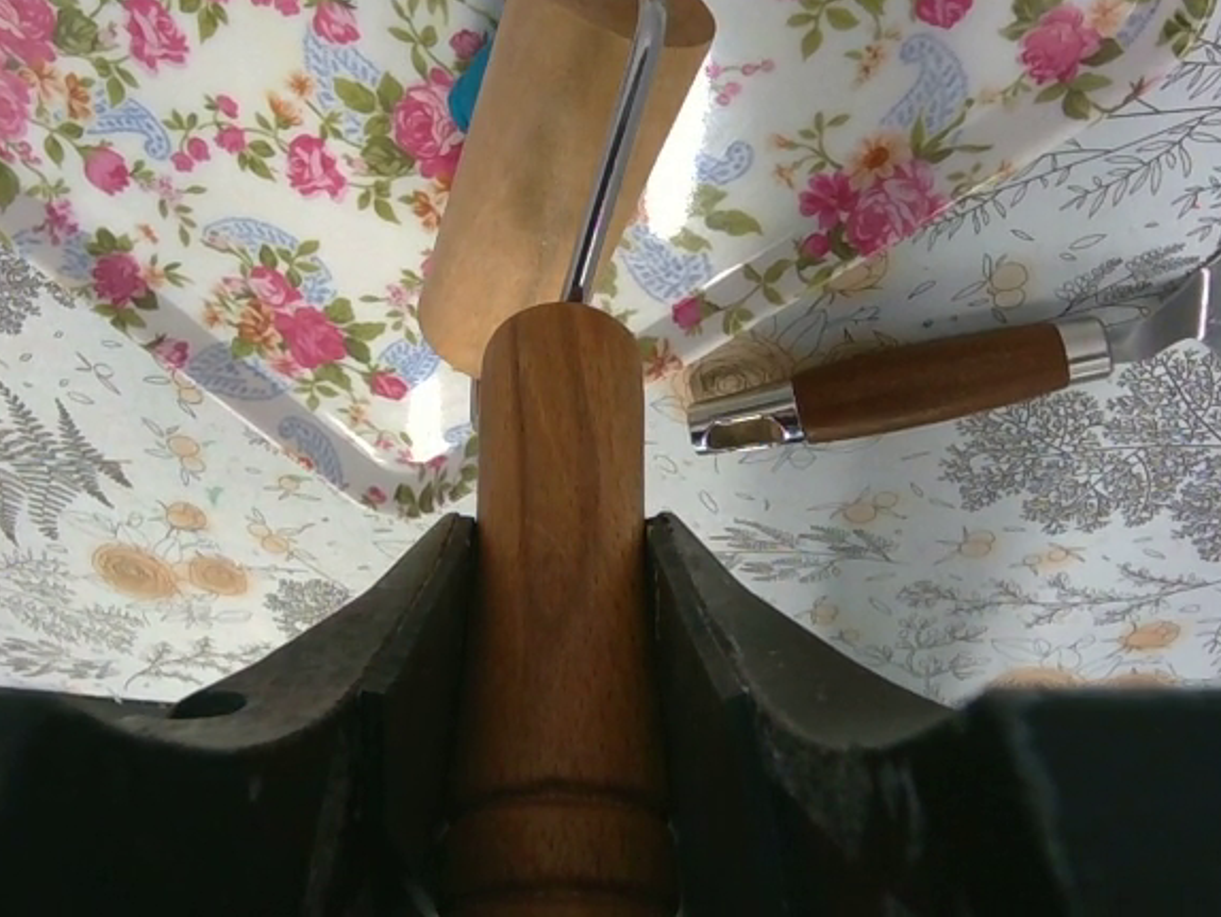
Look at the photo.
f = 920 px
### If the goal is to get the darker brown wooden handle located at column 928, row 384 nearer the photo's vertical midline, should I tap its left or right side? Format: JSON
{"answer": "right"}

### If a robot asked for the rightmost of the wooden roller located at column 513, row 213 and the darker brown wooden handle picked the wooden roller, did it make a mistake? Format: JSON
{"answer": "yes"}

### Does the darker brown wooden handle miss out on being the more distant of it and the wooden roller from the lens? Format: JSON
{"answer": "no"}

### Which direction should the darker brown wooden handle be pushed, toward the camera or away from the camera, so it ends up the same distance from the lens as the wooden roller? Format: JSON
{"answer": "toward the camera"}

